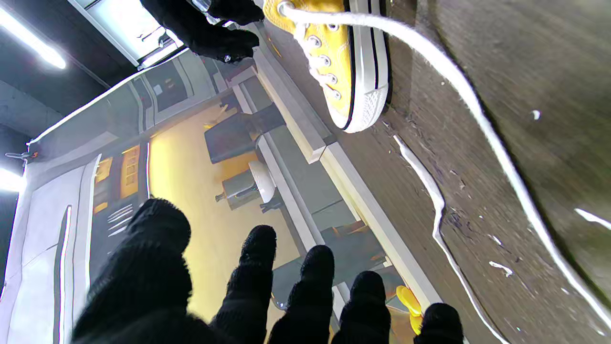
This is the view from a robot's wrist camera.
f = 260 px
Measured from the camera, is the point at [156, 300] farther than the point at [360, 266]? no
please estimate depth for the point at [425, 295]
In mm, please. 423 millimetres
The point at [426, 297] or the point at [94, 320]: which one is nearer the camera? the point at [94, 320]
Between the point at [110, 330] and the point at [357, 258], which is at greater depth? the point at [357, 258]
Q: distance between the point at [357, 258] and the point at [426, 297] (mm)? 132 millimetres
